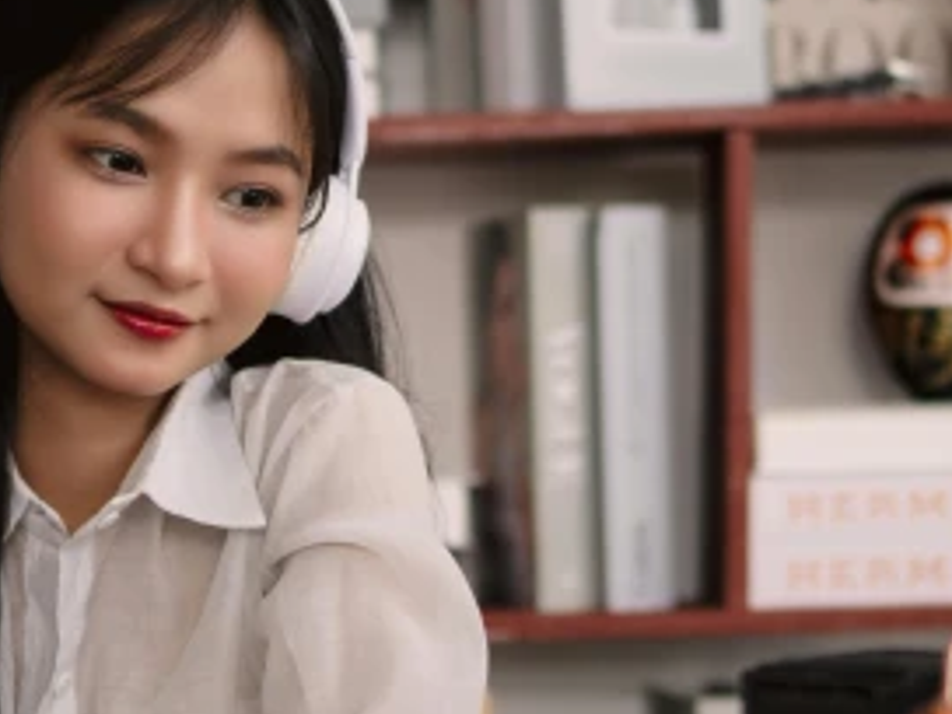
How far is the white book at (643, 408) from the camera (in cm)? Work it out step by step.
Edges: (630, 205), (640, 612)
True span ≈ 33.9 cm
Span in pixels = √((640 − 630)² + (612 − 205)²) = 407 px
Focal length ≈ 2510 px
Distance from the camera = focal length × true span ÷ span in pixels = 2510 × 33.9 ÷ 407 = 209.1 cm
